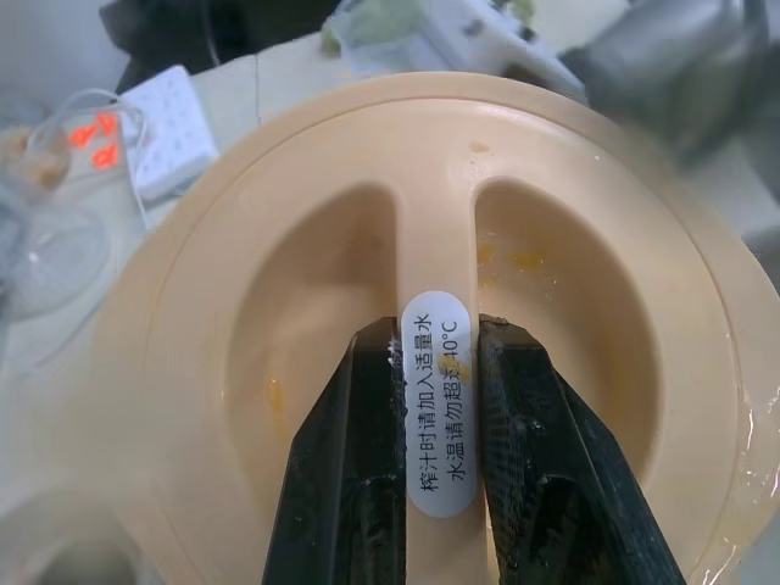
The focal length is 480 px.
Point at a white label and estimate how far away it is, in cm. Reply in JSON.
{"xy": [436, 421], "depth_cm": 8.4}
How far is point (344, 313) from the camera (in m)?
0.120
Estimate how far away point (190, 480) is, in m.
0.091
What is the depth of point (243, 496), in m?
0.090
